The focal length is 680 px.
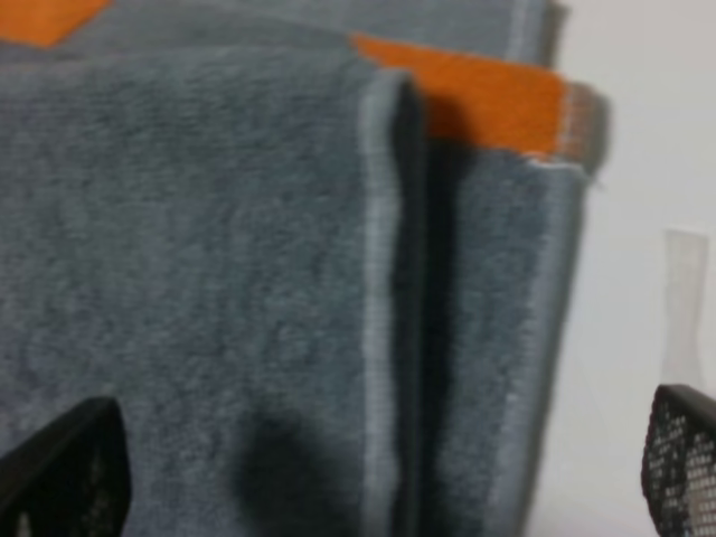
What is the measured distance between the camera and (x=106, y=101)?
0.149m

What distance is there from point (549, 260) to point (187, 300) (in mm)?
78

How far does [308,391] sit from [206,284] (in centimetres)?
3.2

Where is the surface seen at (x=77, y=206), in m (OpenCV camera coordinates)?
(-0.064, -0.014, 0.156)

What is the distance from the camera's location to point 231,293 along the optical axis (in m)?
0.147

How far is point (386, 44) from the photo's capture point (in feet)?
0.473

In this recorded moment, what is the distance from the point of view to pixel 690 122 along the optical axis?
0.450 feet

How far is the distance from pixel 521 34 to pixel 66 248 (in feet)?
0.364

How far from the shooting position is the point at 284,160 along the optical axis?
0.138 m

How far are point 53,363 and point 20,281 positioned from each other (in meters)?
0.021

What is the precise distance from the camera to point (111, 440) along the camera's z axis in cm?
10.3

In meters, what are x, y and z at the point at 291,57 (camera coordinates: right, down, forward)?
(-0.013, -0.041, 0.133)

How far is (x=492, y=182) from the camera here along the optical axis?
0.142m

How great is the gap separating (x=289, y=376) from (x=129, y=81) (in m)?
0.072

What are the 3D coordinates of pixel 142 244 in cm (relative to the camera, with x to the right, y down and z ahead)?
(-4.8, -0.6, 15.2)

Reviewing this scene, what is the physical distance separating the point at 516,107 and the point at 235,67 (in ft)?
0.188

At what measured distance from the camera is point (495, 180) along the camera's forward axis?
0.142 m

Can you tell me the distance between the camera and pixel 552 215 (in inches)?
5.56
